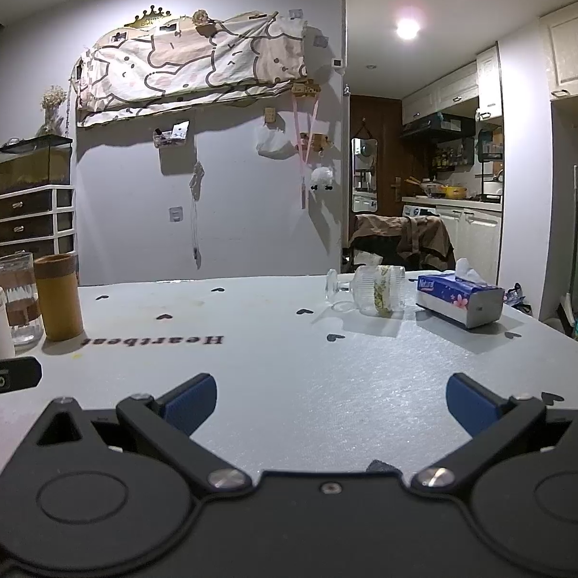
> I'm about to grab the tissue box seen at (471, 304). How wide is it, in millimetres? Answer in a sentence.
Width-wise, the tissue box seen at (471, 304) comes in at 59 millimetres.
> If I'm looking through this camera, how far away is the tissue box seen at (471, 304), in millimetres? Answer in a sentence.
From the look of it, the tissue box seen at (471, 304) is 484 millimetres from the camera.
